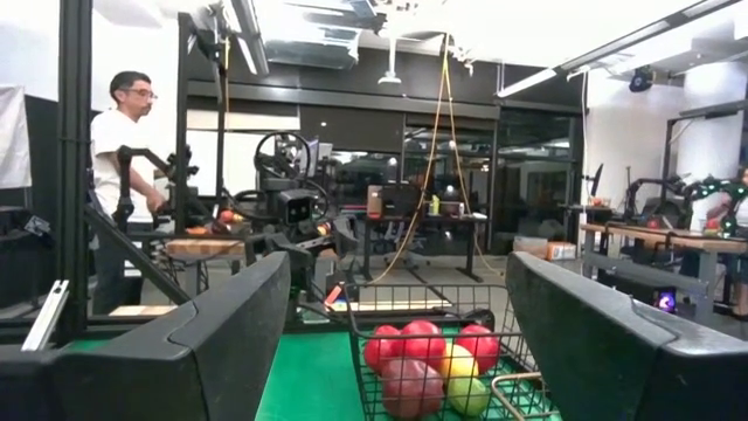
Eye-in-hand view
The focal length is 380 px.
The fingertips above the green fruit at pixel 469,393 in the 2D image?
yes
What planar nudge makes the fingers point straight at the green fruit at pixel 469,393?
right 4.2 in, down 12.7 in
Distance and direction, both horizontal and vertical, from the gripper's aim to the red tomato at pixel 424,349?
right 2.3 in, down 11.6 in
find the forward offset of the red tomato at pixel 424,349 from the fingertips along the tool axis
12.2 in
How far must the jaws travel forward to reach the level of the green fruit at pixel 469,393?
10.3 in
